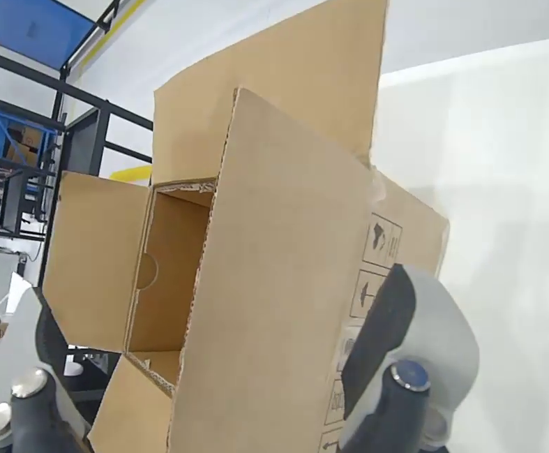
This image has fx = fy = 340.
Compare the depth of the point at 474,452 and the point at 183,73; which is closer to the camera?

the point at 474,452

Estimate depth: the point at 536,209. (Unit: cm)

around 30.1 cm

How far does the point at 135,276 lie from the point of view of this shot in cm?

around 42.6 cm

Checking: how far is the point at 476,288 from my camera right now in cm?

around 32.1 cm

